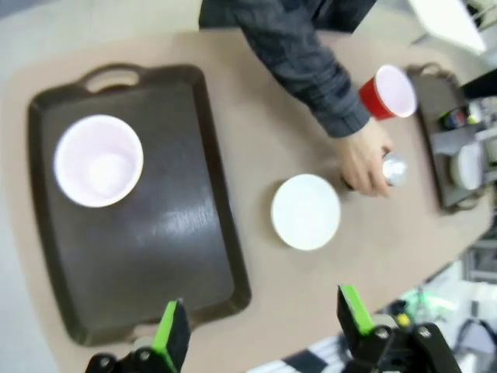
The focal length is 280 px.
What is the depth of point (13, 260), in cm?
31.5
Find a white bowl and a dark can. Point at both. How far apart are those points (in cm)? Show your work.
White bowl: at (307, 211), depth ≈ 41.6 cm
Dark can: at (391, 169), depth ≈ 39.2 cm
Gap across the image ≈ 14.6 cm
Depth gap = 41.6 − 39.2 = 2.4 cm
Straight-line distance = √(gap across the image² + depth gap²) = √(14.6² + 2.4²) = 14.8 cm
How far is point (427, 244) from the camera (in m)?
0.559
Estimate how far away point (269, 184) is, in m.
0.452
